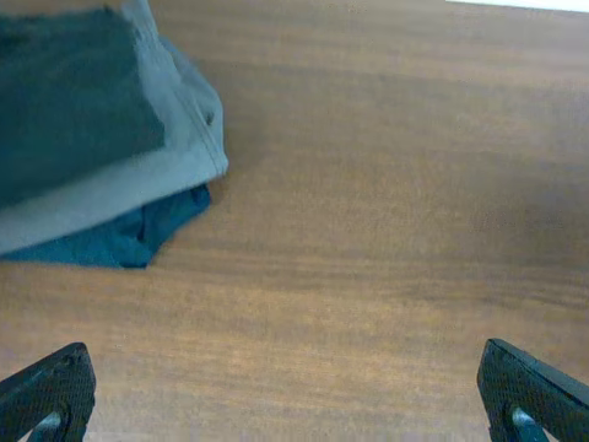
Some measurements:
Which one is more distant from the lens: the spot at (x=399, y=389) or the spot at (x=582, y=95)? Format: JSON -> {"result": "spot at (x=582, y=95)"}
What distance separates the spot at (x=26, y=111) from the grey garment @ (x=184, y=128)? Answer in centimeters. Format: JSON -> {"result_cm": 12.3}
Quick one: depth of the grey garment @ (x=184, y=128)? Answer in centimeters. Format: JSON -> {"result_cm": 35.9}
